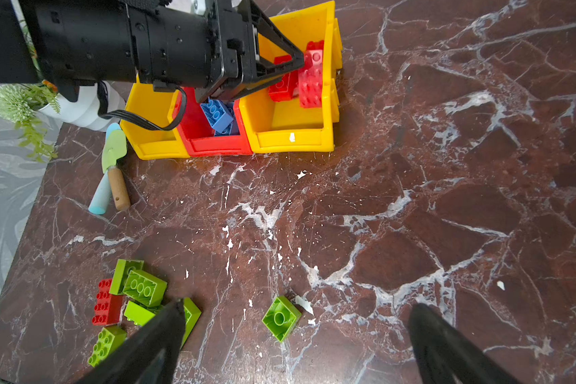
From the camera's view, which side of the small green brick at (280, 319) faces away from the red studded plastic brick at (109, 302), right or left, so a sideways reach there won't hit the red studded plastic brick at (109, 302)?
right
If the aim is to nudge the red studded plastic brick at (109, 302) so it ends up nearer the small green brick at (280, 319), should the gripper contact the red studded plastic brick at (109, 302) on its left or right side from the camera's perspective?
left
